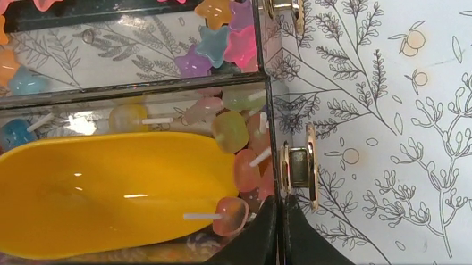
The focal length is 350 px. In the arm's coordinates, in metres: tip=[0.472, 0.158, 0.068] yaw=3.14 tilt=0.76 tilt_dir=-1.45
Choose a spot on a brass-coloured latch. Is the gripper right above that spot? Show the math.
Brass-coloured latch: pixel (299, 161)
Where the gripper would land: (293, 180)
Gap right in the picture ≈ 0.007 m
Gap up in the picture ≈ 0.017 m
Picture right, in the arm's axes = (cos(yaw), sin(yaw)) = (cos(3.14), sin(3.14)) = (-1.000, 0.002)
Picture up, in the arm's axes = (-sin(yaw), cos(yaw)) = (-0.002, -1.000)
Move = gap right × picture right + gap up × picture up = 0.007 × (-1.000, 0.002) + 0.017 × (-0.002, -1.000) = (-0.007, -0.017) m
Goal = tip + move = (0.472, 0.158) + (-0.007, -0.017) = (0.465, 0.141) m
Length of the move = √((-0.007)² + (-0.017)²) = 0.018 m
Lined up (within 0.02 m)? 0.018 < 0.02, so yes
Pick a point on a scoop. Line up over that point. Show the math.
Scoop: pixel (114, 191)
Where the gripper would land: (293, 180)
Gap right in the picture ≈ -0.094 m
Gap up in the picture ≈ -0.004 m
Picture right, in the arm's axes = (cos(yaw), sin(yaw)) = (cos(3.14), sin(3.14)) = (-1.000, 0.002)
Picture up, in the arm's axes = (-sin(yaw), cos(yaw)) = (-0.002, -1.000)
Move = gap right × picture right + gap up × picture up = -0.094 × (-1.000, 0.002) + (-0.004) × (-0.002, -1.000) = (0.094, 0.004) m
Goal = tip + move = (0.472, 0.158) + (0.094, 0.004) = (0.566, 0.162) m
Length of the move = √(0.094² + 0.004²) = 0.094 m
Lined up before the move (within 0.02 m)? 0.094 ≥ 0.02, so no
